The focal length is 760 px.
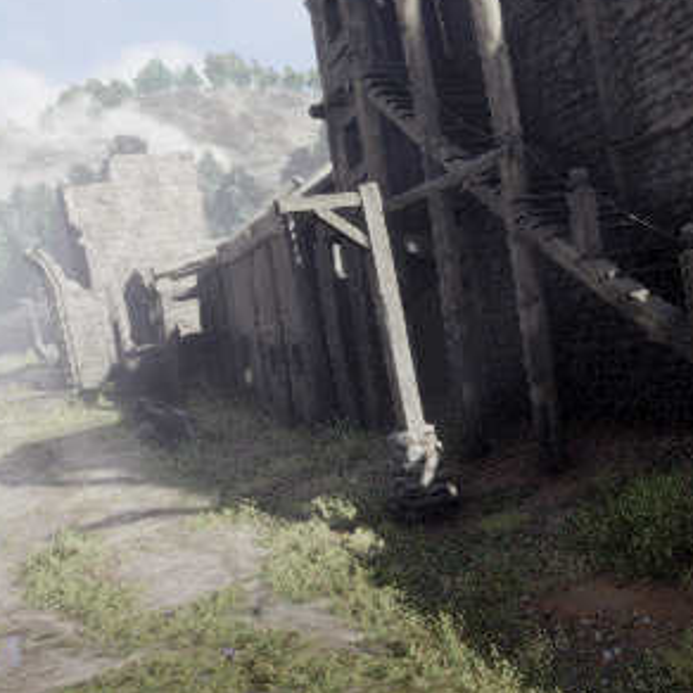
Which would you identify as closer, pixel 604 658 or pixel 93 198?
pixel 604 658

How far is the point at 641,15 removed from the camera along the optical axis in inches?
446

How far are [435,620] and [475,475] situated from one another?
6.11 m

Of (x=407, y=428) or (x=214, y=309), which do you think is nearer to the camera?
(x=407, y=428)

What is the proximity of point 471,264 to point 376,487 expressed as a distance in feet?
20.2

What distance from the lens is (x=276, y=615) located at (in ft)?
26.3

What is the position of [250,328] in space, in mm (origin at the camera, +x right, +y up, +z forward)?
(-2983, 579, 25917)

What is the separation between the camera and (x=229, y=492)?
589 inches

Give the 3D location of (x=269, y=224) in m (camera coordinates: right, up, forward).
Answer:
(-2.04, 3.48, 22.29)

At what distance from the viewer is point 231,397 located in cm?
2902

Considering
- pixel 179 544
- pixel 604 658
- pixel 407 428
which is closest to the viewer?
pixel 604 658

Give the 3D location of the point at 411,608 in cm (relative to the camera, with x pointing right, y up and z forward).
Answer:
(67, -254, 734)

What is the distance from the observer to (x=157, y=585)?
10.00 meters

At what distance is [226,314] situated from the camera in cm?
2929

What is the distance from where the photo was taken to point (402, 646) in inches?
255

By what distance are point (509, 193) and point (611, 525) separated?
18.5 ft

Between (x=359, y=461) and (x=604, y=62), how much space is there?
8406mm

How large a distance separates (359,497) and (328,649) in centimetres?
472

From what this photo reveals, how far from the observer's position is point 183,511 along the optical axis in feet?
44.8

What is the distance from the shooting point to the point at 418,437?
10.8 metres

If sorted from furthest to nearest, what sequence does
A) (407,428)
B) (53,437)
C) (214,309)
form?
(214,309) > (53,437) > (407,428)

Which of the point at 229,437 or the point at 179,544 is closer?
the point at 179,544

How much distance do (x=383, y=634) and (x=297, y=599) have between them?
5.40 feet
